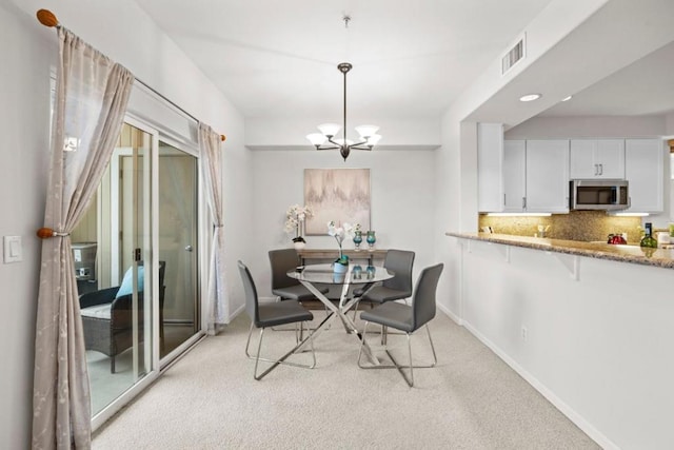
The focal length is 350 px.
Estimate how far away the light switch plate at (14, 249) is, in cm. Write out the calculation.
Edge pixels: (12, 235), (12, 263)
Physical span: about 11.6 cm
Span in the image = 263 - 235 = 28 px
Depth = focal length * physical span / span in the image = 350 * 11.6 / 28 = 145.0 cm
